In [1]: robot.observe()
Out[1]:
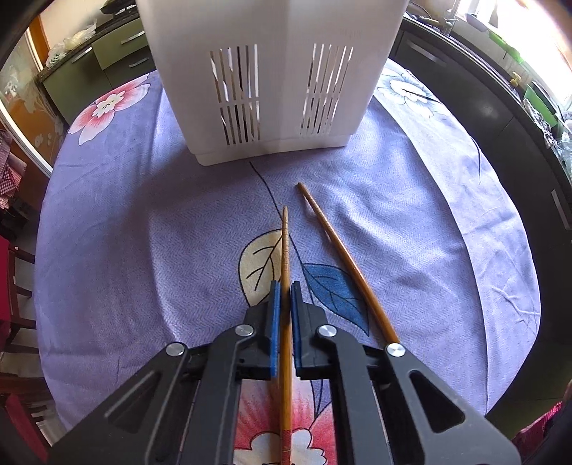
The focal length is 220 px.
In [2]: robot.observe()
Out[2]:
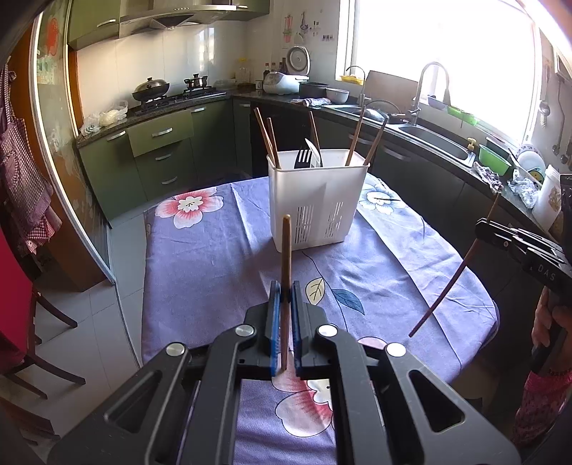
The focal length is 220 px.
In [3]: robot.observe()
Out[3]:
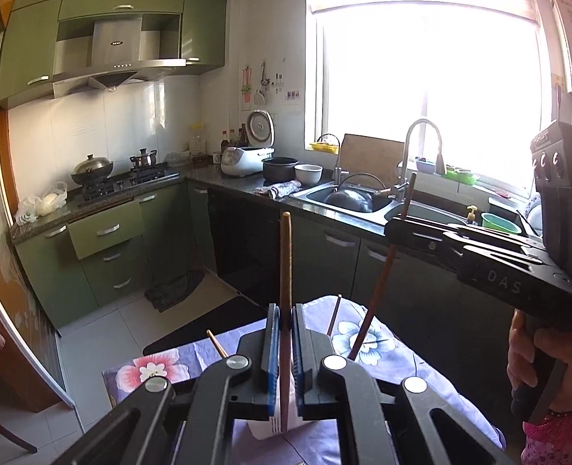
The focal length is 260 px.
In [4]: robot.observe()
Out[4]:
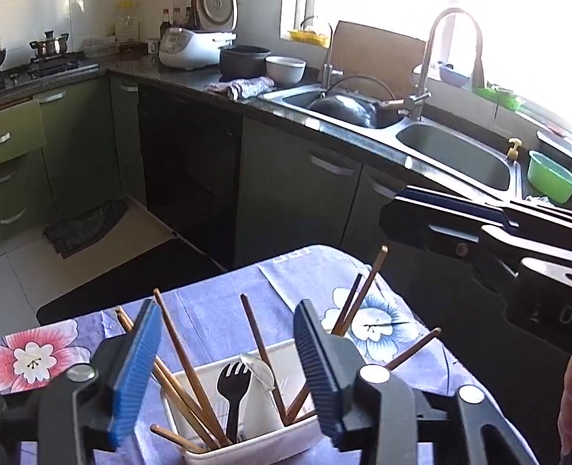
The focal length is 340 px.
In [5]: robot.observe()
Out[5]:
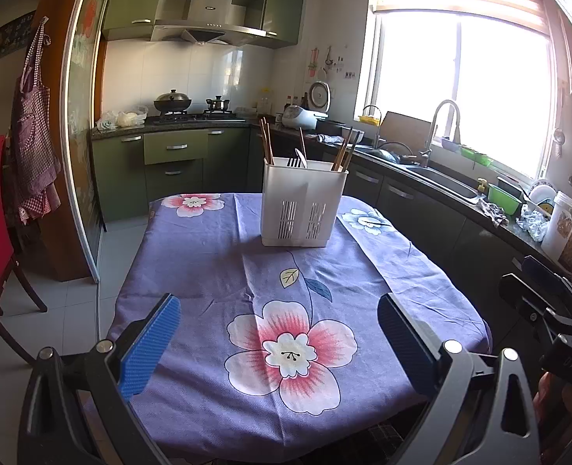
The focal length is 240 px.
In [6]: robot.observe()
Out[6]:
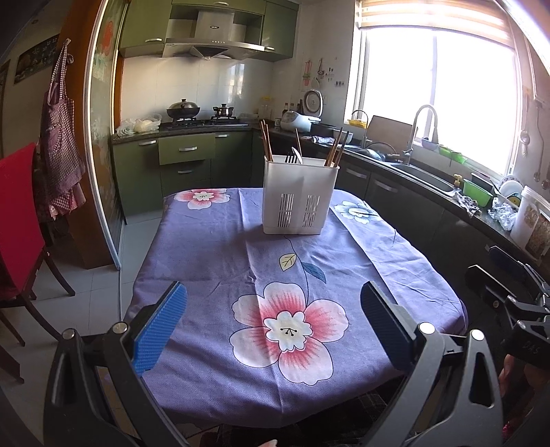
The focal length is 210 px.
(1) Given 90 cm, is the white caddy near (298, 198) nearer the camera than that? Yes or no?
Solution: Yes
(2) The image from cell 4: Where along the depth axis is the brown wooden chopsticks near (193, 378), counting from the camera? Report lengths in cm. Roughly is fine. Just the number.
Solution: 21
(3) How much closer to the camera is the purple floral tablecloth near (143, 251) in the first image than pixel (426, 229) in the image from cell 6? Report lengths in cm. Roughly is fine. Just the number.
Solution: 58
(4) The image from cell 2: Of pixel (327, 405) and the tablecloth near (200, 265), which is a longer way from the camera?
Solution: tablecloth near (200, 265)
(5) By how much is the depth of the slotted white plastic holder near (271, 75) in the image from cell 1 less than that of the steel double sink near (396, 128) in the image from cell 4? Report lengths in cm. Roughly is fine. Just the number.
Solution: 84
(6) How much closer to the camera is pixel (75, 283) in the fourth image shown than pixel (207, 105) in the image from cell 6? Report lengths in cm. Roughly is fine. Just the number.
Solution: 67
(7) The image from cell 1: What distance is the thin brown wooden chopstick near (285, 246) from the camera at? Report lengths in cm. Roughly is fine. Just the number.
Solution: 14
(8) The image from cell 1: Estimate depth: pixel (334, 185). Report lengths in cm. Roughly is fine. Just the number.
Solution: 16
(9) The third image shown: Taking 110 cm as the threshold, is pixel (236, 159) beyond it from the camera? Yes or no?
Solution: Yes
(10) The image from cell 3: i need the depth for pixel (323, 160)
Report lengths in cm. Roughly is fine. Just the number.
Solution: 158
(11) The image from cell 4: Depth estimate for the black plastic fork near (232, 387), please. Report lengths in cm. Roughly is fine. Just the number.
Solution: 24
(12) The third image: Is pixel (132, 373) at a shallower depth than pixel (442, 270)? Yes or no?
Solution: Yes
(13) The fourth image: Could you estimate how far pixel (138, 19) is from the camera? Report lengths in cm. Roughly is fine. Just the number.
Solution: 172
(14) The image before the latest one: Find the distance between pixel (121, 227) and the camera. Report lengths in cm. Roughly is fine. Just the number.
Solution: 163
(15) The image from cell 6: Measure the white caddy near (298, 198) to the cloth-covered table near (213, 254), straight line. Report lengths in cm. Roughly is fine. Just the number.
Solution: 20
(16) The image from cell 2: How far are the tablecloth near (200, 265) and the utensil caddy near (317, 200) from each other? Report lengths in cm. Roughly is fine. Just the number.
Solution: 22
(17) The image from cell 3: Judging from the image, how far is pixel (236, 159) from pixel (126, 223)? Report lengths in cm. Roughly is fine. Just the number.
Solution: 77
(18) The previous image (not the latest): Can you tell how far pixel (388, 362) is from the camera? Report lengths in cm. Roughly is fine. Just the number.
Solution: 26
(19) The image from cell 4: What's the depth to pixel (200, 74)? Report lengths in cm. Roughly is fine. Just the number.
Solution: 121
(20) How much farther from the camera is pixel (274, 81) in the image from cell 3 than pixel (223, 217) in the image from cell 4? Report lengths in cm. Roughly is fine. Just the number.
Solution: 33
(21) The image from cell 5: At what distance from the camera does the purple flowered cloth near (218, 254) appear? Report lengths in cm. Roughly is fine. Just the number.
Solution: 41
